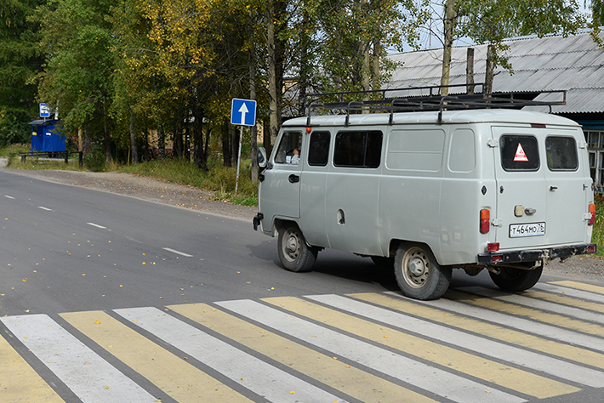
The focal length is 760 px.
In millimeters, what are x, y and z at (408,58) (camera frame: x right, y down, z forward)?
(4950, -6602, 35207)

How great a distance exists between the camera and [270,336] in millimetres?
7883

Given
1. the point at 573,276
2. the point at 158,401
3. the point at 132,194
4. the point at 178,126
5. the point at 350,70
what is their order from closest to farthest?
the point at 158,401 < the point at 573,276 < the point at 350,70 < the point at 132,194 < the point at 178,126

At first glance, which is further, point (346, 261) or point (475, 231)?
point (346, 261)

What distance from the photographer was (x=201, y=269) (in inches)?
476

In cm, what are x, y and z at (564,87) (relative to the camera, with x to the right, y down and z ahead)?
(787, -342, 2259)

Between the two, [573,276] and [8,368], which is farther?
[573,276]

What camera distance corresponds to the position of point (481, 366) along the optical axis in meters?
6.81

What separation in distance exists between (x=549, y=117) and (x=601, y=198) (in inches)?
467

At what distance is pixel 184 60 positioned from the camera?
2786 centimetres

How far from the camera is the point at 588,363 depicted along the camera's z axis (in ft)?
22.8

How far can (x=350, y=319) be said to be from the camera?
8.70m

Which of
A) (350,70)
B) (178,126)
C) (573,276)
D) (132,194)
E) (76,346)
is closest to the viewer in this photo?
(76,346)

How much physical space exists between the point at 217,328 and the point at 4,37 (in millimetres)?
52282

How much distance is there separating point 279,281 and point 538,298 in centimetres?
367

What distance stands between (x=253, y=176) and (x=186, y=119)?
14.1 meters

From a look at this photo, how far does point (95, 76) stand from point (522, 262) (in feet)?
105

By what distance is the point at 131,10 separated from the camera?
33.1 metres

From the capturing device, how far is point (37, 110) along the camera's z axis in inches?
2314

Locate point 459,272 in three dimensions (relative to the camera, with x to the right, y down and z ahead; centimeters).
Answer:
(251, 113, 1192)

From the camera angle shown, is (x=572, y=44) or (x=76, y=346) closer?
(x=76, y=346)

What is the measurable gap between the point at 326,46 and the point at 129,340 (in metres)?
18.4

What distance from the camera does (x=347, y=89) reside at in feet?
79.2
